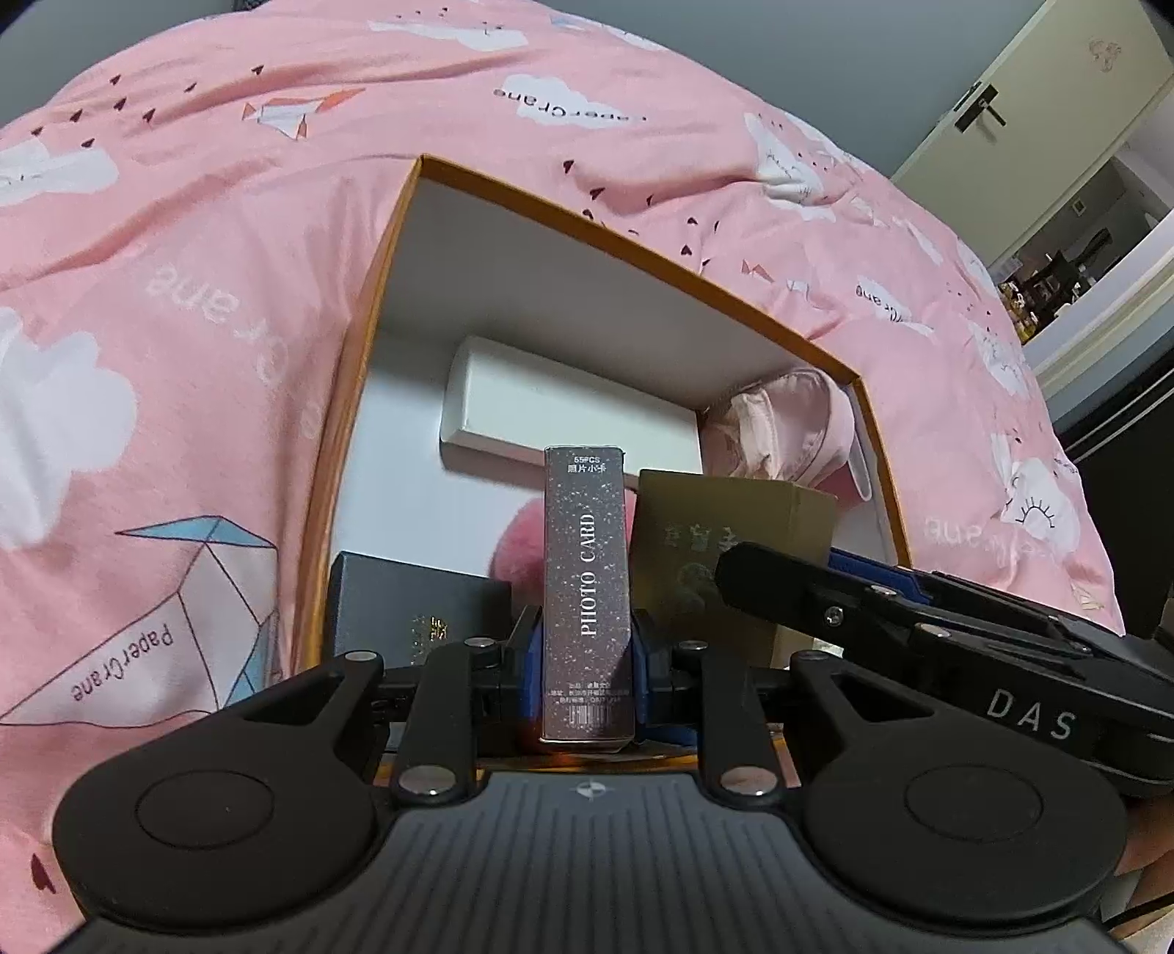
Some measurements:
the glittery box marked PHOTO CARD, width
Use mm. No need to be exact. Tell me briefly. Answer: Around 22 mm, I'd say.
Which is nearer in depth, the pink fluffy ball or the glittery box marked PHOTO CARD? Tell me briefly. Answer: It's the glittery box marked PHOTO CARD.
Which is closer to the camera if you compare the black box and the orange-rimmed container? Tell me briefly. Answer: That would be the black box.
